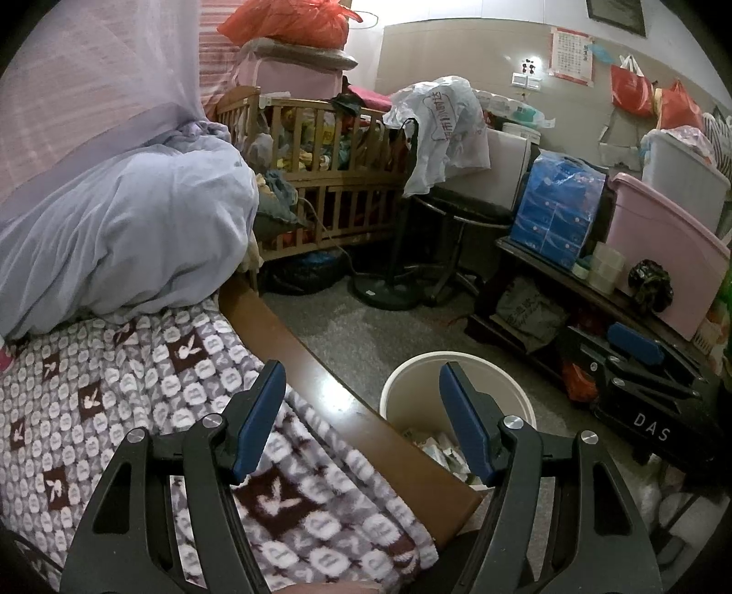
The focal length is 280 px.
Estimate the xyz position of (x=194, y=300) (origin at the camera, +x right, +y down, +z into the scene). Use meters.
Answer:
(-0.242, 0.002, 0.356)

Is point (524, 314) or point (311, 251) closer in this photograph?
point (524, 314)

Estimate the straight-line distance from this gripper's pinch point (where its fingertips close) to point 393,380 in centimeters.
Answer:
31.8

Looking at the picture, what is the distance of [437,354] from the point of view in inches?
19.05

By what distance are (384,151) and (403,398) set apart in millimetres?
1085

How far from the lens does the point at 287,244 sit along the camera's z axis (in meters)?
1.106

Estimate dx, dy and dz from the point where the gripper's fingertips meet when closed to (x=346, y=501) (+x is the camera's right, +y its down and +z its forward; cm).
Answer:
(-1.2, 13.1, 5.7)

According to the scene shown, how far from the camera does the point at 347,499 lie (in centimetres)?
18.8

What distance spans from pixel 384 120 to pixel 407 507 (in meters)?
1.192

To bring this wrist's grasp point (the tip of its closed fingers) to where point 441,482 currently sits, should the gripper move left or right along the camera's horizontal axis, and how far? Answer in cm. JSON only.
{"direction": "right", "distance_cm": 7.5}

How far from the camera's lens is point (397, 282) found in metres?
1.361

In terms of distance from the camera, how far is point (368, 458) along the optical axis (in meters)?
0.238

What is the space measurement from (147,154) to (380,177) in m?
1.041

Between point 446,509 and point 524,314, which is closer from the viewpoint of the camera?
point 446,509

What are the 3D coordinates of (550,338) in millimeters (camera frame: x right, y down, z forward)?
(708, 150, 882)

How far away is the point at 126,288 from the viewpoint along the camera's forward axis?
11.61 inches

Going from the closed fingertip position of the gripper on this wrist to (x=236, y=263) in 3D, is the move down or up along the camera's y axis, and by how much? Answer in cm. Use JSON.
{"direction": "up", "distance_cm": 8.7}

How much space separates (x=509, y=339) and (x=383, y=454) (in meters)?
0.943

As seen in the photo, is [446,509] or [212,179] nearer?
[446,509]

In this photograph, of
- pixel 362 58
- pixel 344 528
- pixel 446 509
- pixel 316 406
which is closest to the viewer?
pixel 344 528

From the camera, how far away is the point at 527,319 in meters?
0.931

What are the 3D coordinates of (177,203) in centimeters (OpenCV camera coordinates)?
(-24.7, -12.8, 30.4)

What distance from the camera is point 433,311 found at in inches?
50.24

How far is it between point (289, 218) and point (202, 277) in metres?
0.243

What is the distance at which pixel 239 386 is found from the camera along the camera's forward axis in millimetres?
287

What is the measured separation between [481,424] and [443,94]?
1.083 metres

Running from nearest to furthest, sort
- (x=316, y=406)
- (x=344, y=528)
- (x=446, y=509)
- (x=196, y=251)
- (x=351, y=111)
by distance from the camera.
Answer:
(x=344, y=528) < (x=446, y=509) < (x=316, y=406) < (x=196, y=251) < (x=351, y=111)
